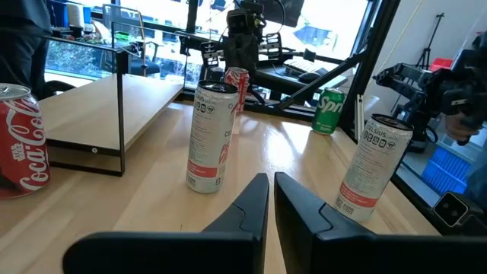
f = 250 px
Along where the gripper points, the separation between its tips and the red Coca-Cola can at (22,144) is 153 millimetres.
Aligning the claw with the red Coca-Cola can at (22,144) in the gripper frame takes 257 millimetres to the left and 42 millimetres down.
